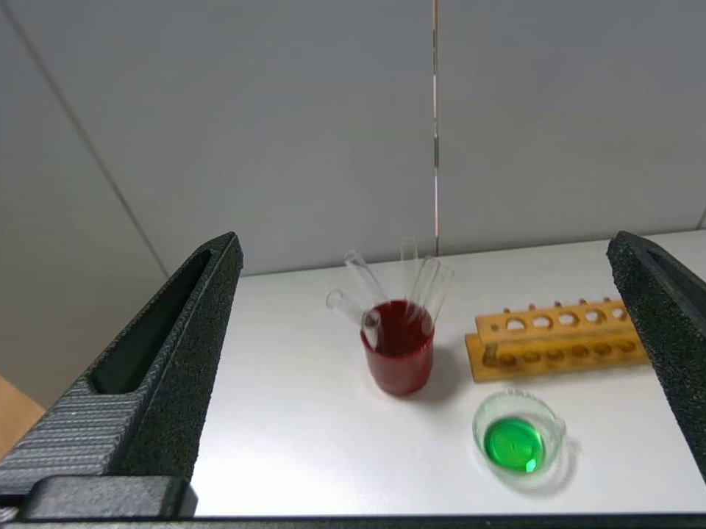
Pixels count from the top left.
(1) The surface at x=259, y=156 — depth? Give it in meters. Use a full sentence.
Solution: In camera coordinates, the surface at x=259, y=156 has a depth of 0.598 meters.
(2) What is the depth value of the surface at x=265, y=418? Give it in meters. Use a full sentence.
Solution: The depth of the surface at x=265, y=418 is 0.578 meters.
(3) I'd like to know the distance between the surface at x=298, y=427 and the surface at x=61, y=469. Give it in meters. Use a full sentence.
Solution: Between the surface at x=298, y=427 and the surface at x=61, y=469, the distance is 0.522 meters.
